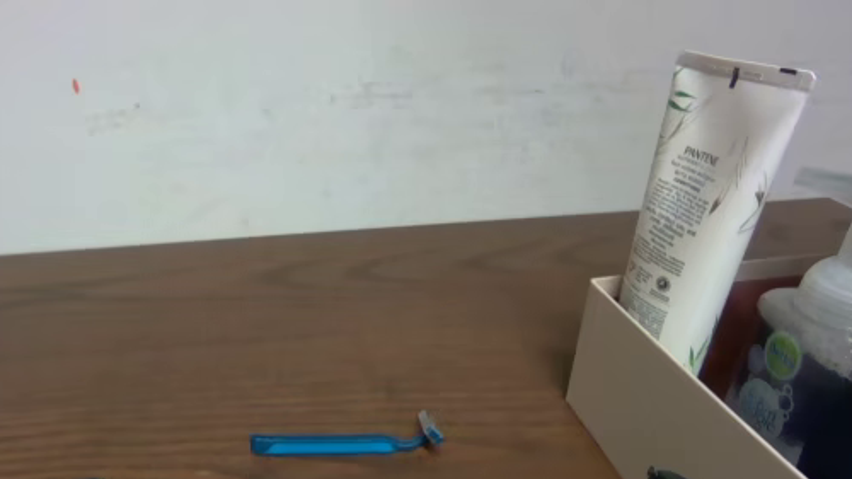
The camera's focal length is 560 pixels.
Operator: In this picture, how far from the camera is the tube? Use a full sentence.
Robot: Measured from the camera, the tube is 23.5 cm away.
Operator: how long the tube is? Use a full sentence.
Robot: From one end to the other, the tube is roughly 12.8 cm.
